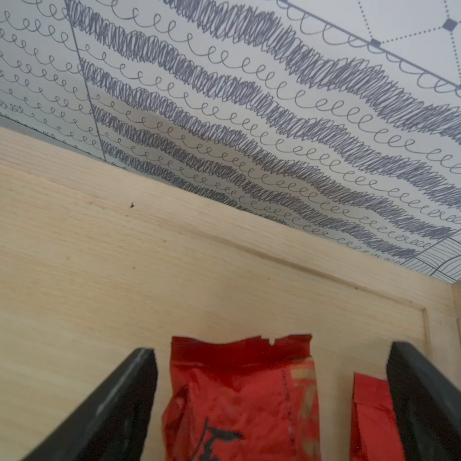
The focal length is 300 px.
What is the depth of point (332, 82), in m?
0.230
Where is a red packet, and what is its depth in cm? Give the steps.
Location: (242, 408)
Opposite edges: (170, 401), (317, 399)
Apparent span = √((317 − 170)² + (401 − 399)²) = 147 px
Actual span ≈ 5.0 cm
Depth = focal length × actual span / apparent span = 300 × 5.0 / 147 = 10.2 cm
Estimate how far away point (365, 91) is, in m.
0.228
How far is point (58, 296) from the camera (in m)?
0.122
